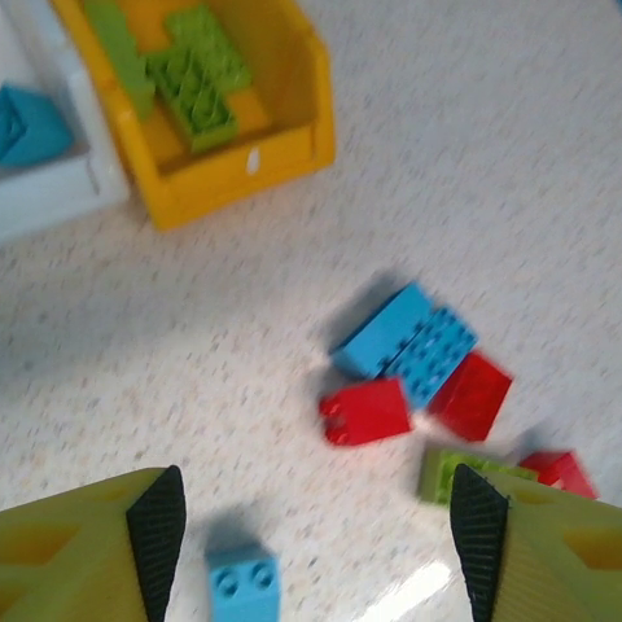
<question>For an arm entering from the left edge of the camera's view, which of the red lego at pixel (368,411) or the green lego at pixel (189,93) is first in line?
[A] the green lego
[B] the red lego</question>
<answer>A</answer>
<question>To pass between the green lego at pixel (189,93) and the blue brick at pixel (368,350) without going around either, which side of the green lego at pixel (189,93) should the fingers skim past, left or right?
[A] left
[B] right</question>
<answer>B</answer>
